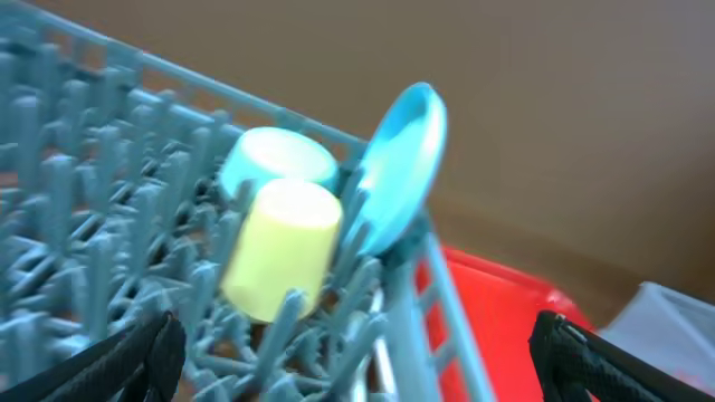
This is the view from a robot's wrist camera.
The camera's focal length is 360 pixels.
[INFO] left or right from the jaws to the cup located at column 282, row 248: left
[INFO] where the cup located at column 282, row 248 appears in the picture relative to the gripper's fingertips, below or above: above
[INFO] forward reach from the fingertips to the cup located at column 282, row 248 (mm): 122
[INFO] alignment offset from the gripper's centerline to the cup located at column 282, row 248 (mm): left by 48; down by 55
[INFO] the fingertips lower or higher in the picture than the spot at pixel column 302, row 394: higher
